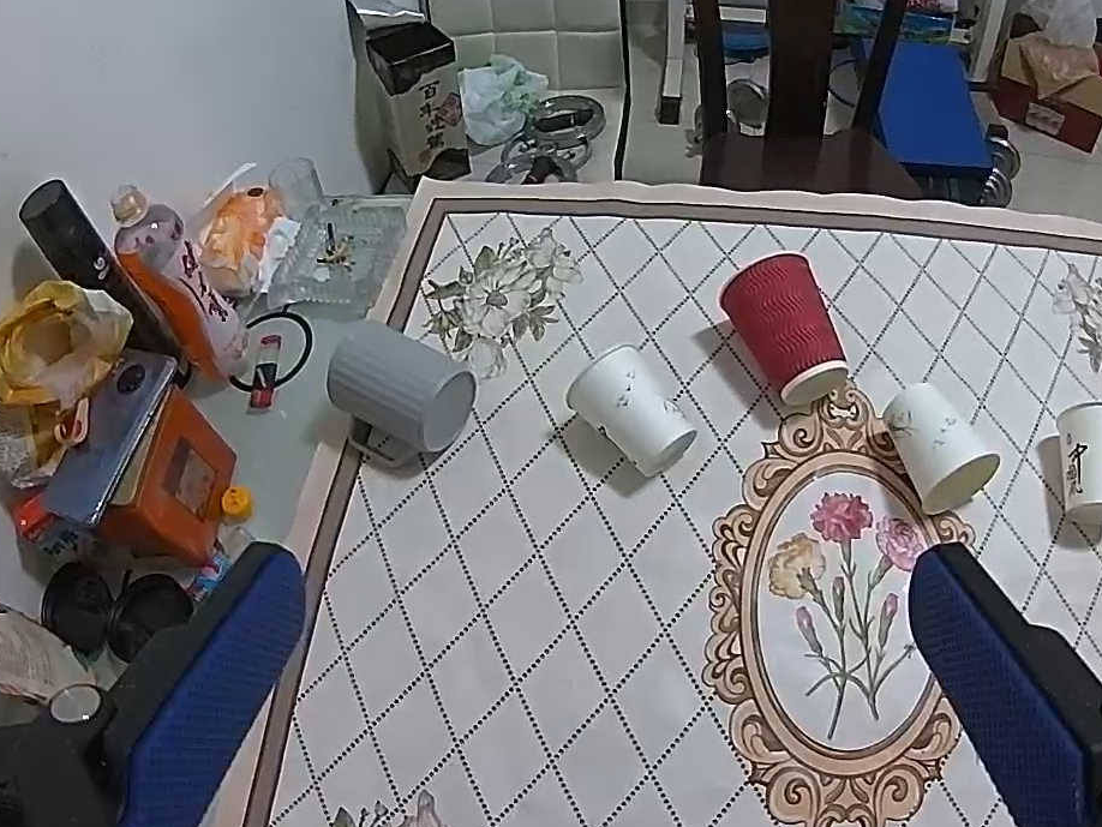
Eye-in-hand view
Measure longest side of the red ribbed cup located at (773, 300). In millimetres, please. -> 123 millimetres.
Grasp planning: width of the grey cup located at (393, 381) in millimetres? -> 120 millimetres.
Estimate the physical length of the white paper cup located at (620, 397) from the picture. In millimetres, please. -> 100 millimetres.
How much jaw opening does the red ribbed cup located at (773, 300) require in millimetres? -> 74 millimetres.
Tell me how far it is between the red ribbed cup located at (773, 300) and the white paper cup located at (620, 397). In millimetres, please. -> 153 millimetres.
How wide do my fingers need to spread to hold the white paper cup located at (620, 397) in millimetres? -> 57 millimetres.
